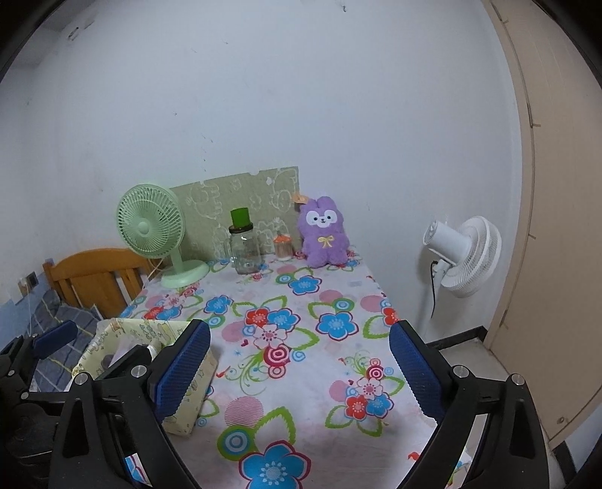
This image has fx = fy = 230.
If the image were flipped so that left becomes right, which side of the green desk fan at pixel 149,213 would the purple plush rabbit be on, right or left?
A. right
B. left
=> B
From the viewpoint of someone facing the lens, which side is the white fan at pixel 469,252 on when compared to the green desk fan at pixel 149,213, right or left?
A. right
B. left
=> B
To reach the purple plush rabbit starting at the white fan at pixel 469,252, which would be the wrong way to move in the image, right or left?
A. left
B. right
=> B
